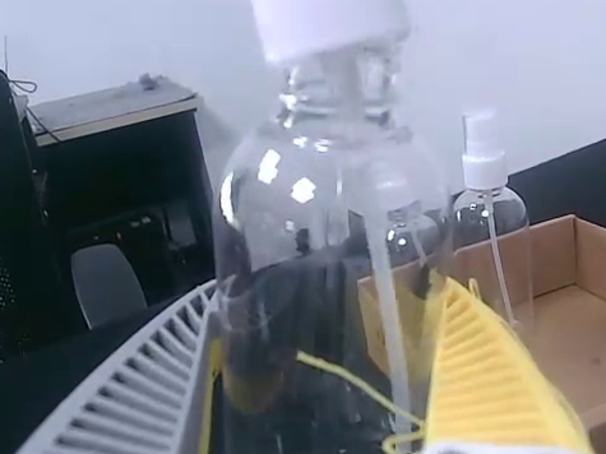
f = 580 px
**Question:** Can you tell how far pixel 392,221 is from the camera, in cm?
**Answer:** around 9 cm

**Question:** Can you tell how far pixel 434,404 is from the camera, in cm?
**Answer:** around 9 cm

**Question:** Can you tell how far pixel 244,443 is from the camera, in cm?
**Answer:** around 11 cm

**Question:** Can you tell how far pixel 88,51 is from the camera, in cm?
**Answer:** around 167 cm

**Question:** Can you tell how far pixel 560,59 is from the camera, in cm?
**Answer:** around 69 cm

**Question:** Can you tell how far pixel 70,88 is from the camera, in cm?
**Answer:** around 170 cm

